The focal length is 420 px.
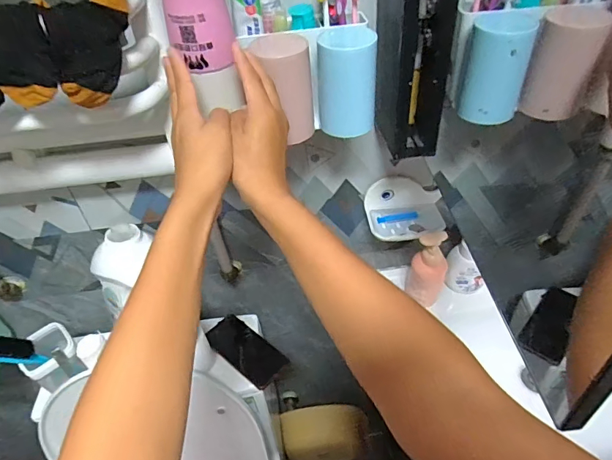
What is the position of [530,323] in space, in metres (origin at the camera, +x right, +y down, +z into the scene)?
(0.431, 0.179, 0.804)

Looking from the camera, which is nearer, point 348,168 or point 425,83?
point 425,83

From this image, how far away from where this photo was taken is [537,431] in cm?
24.8

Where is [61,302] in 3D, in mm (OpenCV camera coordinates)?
(-468, 140, 803)

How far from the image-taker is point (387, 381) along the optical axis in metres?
0.298

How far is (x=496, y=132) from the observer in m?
0.647

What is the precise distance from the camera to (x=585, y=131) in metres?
0.620

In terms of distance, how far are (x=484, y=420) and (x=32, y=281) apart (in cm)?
78.5

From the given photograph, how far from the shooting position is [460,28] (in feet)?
1.654

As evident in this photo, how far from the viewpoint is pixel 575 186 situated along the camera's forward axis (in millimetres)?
683

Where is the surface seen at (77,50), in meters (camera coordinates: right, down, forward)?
(-0.208, -0.164, 0.383)

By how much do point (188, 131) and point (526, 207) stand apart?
2.040ft

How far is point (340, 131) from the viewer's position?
0.516m

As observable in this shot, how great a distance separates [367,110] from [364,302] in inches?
10.51

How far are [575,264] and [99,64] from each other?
792 millimetres

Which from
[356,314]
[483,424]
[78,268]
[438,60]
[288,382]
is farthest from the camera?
[288,382]

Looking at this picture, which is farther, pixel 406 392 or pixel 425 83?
pixel 425 83

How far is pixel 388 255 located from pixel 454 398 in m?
0.557

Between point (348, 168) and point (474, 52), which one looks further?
point (348, 168)

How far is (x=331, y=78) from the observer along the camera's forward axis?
1.577 feet

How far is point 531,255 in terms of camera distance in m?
0.780

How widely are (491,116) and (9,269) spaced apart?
2.614ft

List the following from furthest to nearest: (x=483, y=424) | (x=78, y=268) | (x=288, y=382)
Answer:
(x=288, y=382)
(x=78, y=268)
(x=483, y=424)
